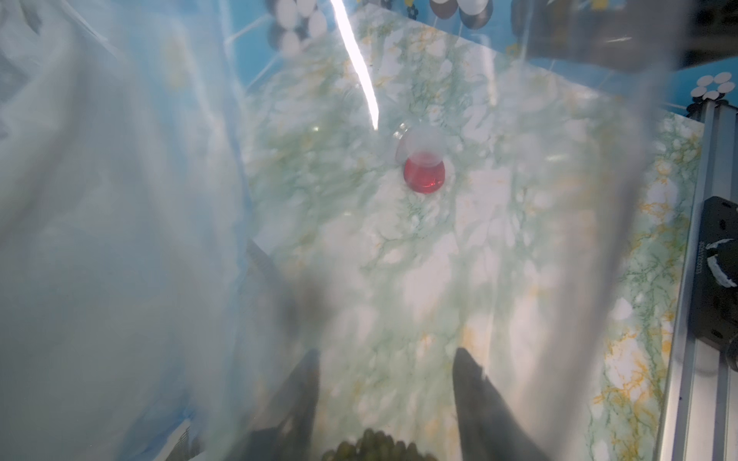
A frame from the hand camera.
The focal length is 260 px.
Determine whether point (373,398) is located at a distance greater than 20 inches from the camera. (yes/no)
No
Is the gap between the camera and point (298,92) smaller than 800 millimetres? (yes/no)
Yes
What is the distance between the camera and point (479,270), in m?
Roughly 0.324 metres
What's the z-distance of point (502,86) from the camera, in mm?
Roughly 484 millimetres
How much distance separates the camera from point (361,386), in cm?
Roughly 27.0 centimetres
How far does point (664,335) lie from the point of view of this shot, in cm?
Roughly 28.6 centimetres
